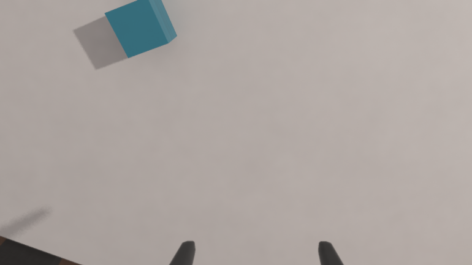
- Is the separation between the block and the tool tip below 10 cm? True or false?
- false
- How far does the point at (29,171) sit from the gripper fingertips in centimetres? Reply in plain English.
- My estimate: 29.1 cm.
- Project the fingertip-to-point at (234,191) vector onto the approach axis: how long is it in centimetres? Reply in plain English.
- Around 17.6 cm to go.
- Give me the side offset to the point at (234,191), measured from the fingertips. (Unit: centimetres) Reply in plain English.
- About 2.4 cm to the left, I think.
